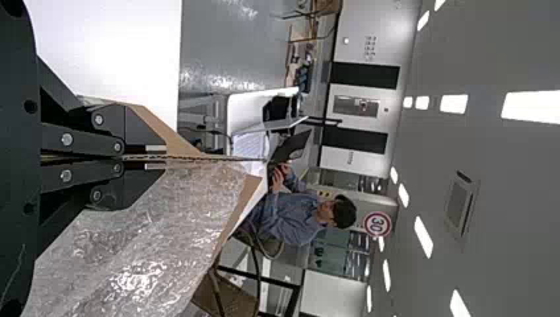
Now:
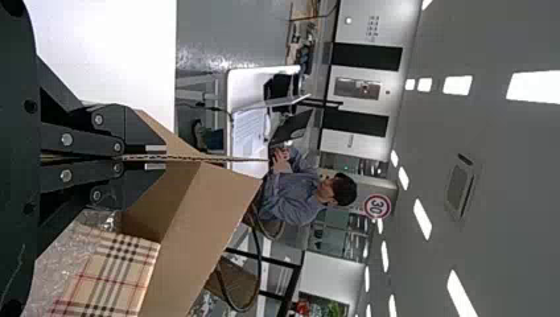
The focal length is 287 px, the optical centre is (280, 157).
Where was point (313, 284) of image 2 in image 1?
[313, 305]
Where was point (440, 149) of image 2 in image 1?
[439, 167]
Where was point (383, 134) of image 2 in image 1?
[383, 150]
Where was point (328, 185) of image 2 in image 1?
[328, 207]
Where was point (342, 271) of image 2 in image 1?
[343, 291]
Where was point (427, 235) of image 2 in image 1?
[428, 253]
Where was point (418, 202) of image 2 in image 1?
[418, 219]
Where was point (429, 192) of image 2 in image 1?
[430, 209]
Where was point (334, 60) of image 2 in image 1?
[333, 78]
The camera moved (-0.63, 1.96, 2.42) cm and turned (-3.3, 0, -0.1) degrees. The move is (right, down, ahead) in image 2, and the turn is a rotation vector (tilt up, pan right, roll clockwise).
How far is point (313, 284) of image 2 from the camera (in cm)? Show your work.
Same point in image 1: (313, 305)
Lens distortion: small
With the camera's turn undone = (313, 305) rotated by (3.3, 0, 0.1) degrees = (312, 285)
Disparity in x = 312 - 313 = -1 px, too small to triangulate
Estimated depth ≈ 1087.2 cm
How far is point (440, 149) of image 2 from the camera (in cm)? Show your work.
Same point in image 1: (439, 167)
Lens distortion: small
With the camera's turn undone = (439, 167) rotated by (3.3, 0, 0.1) degrees = (439, 151)
Disparity in y = 151 - 149 = 2 px, too small to triangulate
Estimated depth ≈ 485.9 cm
